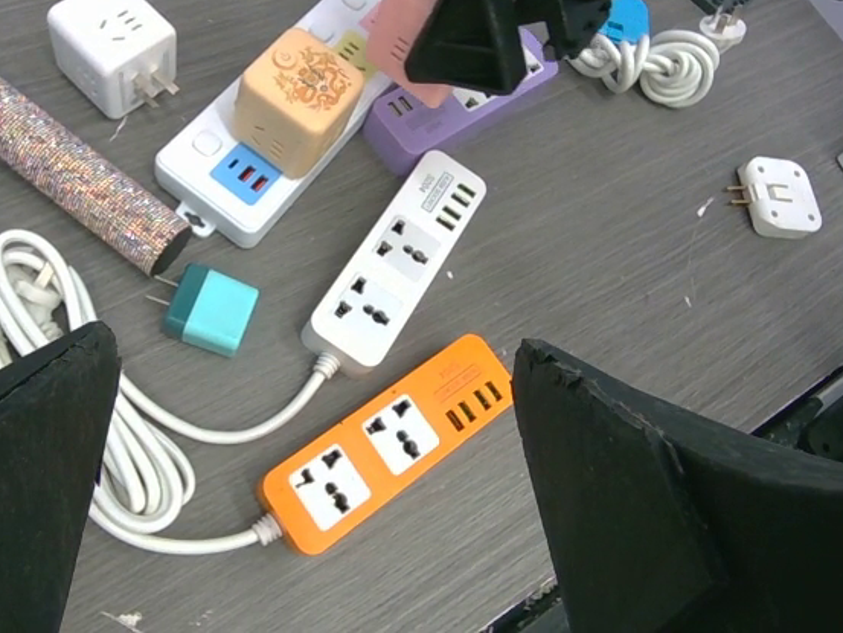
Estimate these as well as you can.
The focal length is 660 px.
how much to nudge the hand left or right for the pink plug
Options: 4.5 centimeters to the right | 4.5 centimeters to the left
4.5 centimeters to the right
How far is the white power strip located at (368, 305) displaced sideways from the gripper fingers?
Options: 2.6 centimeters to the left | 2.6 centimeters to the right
2.6 centimeters to the right
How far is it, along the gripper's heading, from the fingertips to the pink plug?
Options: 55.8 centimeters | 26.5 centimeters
26.5 centimeters
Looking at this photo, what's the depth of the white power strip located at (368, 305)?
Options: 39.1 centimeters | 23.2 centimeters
39.1 centimeters
